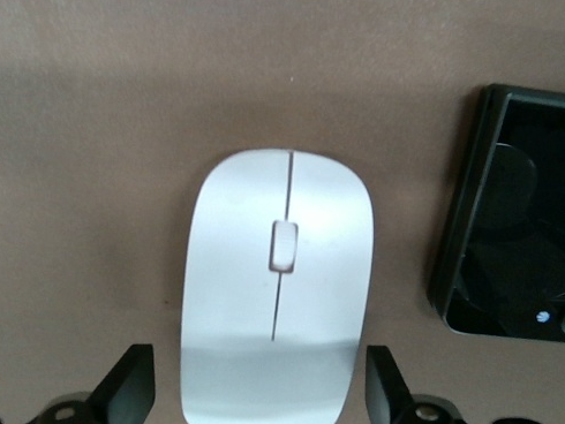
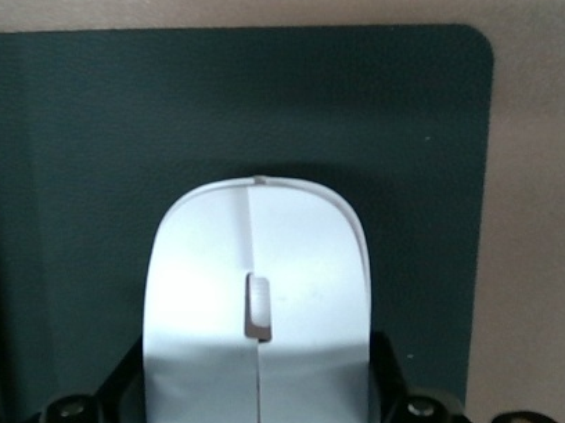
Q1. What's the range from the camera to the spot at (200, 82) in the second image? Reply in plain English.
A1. It's about 15.2 centimetres away.

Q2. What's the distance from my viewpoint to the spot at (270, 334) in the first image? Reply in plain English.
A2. I'd estimate 14.0 centimetres.

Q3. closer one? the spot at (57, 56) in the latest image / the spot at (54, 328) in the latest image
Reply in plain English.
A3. The spot at (57, 56) in the latest image is nearer the lens.

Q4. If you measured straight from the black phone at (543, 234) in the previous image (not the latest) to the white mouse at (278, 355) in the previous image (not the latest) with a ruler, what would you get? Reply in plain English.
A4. Just about 9.5 centimetres.

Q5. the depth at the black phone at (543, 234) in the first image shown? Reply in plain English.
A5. The camera is 14.4 centimetres from the black phone at (543, 234) in the first image shown.

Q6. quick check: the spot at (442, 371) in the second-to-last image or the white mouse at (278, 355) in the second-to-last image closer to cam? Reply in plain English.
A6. the white mouse at (278, 355) in the second-to-last image

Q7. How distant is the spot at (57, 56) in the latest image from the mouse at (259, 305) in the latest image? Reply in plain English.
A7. 9.1 centimetres

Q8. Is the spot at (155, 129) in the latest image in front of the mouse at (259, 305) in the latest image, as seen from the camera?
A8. no

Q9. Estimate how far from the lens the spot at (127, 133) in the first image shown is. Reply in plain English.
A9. The spot at (127, 133) in the first image shown sits about 13.9 centimetres away.

